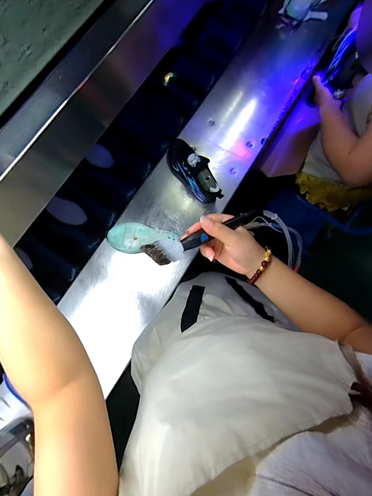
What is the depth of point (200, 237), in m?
0.338
